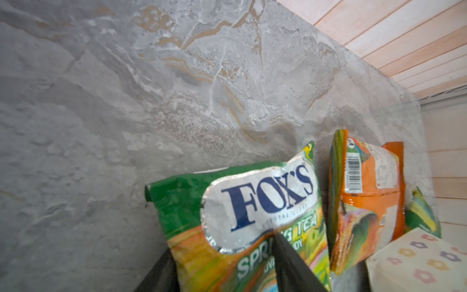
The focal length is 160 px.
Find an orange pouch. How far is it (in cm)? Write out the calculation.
Position in the image: (366, 192)
Opposite edges: (365, 259), (366, 142)
Apparent size = √((366 − 365)² + (259 − 142)²) = 117 px
Real size ≈ 11.5 cm
Depth = focal length × real size / apparent size = 160 × 11.5 / 117 = 15.7 cm
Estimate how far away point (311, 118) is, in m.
0.177
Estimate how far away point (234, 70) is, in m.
0.130
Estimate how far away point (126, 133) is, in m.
0.088
